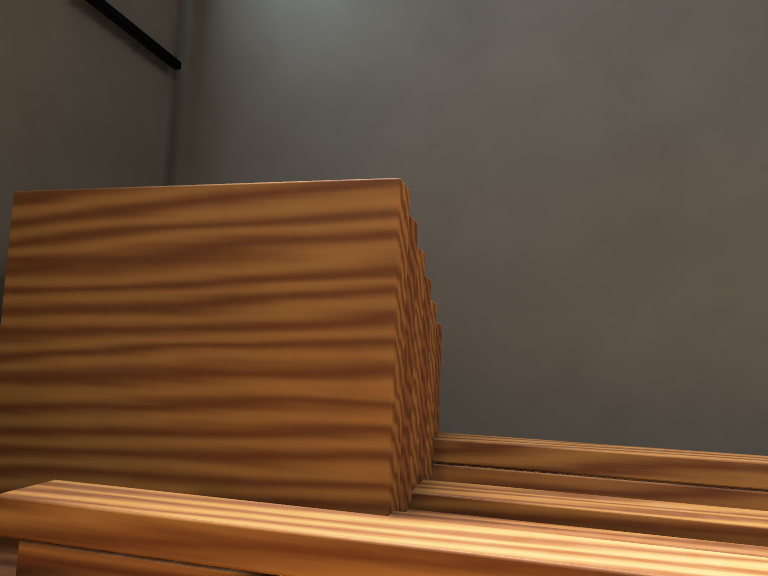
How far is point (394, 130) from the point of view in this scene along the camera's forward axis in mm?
2073

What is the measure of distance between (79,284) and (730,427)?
1.73 metres

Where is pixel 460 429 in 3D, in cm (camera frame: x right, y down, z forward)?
(23.8, 44.1, 191.1)

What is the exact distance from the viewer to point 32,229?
4.468ft

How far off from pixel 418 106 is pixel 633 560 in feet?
5.36

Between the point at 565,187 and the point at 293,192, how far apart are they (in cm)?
102.8

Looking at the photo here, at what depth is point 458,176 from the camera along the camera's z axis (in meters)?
2.00

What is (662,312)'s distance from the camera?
1.80 metres

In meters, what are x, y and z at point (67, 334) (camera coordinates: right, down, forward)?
(-0.675, 0.099, 1.308)

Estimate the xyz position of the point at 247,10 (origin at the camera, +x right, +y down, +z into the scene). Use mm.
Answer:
(-505, -1027, 2270)

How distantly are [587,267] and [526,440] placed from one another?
1.963ft

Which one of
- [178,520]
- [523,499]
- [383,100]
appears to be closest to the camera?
[178,520]

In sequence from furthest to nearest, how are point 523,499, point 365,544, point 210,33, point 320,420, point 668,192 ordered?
1. point 210,33
2. point 668,192
3. point 523,499
4. point 320,420
5. point 365,544

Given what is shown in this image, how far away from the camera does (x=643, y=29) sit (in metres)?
1.90

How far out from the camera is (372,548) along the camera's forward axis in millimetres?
772

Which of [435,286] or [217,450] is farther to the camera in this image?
[435,286]

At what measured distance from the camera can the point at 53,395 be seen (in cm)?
130.1

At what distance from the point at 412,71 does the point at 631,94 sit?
0.71 meters

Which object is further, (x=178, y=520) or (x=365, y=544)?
(x=178, y=520)

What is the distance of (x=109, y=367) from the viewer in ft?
4.18

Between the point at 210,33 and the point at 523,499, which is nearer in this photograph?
the point at 523,499

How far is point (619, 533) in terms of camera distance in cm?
114.5

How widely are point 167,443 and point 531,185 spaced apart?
4.302 ft
